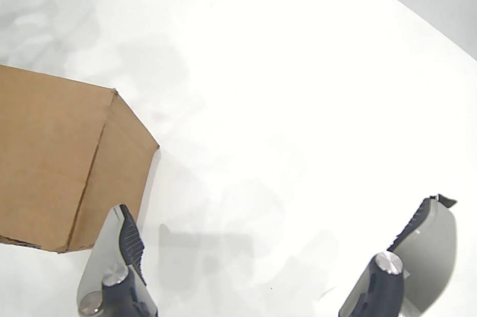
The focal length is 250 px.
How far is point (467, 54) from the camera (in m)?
0.248
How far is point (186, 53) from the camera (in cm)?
21.2
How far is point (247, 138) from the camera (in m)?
0.209
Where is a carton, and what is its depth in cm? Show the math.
Position in the image: (41, 155)
Opposite edges: (26, 246), (63, 78)
Span in pixels = √((63 − 26)² + (246 − 78)²) = 172 px
Physical span ≈ 8.1 cm
Distance = focal length × physical span / span in pixels = 250 × 8.1 / 172 = 11.8 cm
